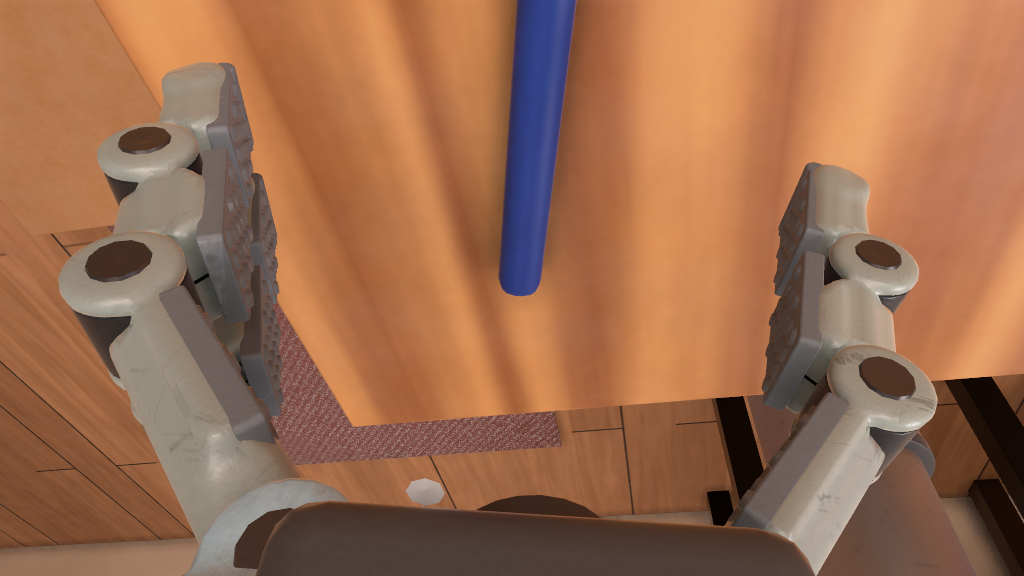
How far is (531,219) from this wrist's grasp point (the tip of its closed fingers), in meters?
0.04

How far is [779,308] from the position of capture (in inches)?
4.74

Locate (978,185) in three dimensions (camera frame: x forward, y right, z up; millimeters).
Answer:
(188, 137, 30)

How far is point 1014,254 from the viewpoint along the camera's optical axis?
0.20 m

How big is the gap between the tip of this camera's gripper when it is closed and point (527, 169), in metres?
0.03

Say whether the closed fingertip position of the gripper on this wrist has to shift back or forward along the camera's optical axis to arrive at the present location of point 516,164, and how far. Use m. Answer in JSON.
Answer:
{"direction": "forward", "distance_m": 0.030}

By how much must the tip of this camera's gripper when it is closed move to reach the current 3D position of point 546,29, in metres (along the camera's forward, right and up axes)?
(0.004, 0.005, 0.035)

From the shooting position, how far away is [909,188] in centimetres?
19.0

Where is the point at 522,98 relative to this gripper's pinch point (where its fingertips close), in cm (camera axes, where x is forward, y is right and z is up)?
(1.7, -0.1, 2.3)

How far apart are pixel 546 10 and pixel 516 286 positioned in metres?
0.09

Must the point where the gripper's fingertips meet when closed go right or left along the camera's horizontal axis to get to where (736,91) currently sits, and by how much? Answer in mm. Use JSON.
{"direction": "right", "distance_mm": 57}

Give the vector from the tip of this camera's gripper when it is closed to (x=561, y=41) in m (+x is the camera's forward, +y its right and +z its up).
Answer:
(0.007, 0.008, 0.033)

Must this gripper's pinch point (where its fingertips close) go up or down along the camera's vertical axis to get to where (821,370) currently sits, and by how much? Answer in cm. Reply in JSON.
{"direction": "down", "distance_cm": 3.8}

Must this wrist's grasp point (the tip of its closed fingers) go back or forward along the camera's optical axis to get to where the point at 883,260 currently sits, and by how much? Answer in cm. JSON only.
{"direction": "back", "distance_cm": 3.1}

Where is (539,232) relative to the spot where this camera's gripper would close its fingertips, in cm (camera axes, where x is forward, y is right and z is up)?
(4.7, 0.5, -0.8)

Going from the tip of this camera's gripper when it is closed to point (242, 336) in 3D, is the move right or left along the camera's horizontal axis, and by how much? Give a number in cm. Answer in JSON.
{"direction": "left", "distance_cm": 5.0}

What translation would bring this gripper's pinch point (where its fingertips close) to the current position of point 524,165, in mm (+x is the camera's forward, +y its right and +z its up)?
(30, 0, 8)

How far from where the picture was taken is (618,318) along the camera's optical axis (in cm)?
23.2
